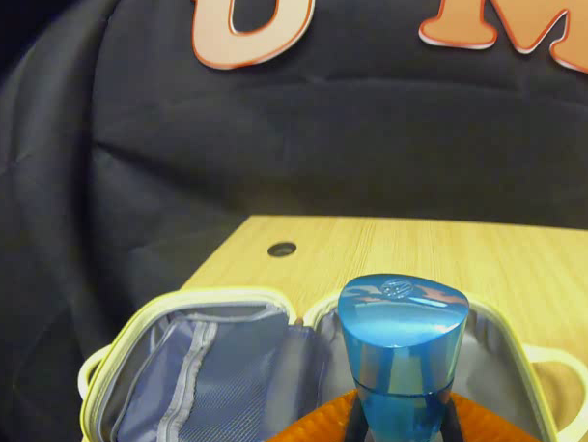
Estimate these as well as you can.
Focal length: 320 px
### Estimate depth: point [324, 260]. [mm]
566 mm

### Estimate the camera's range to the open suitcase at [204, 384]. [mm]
296 mm

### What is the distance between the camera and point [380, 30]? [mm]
409 mm

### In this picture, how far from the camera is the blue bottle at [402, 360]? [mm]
73 mm

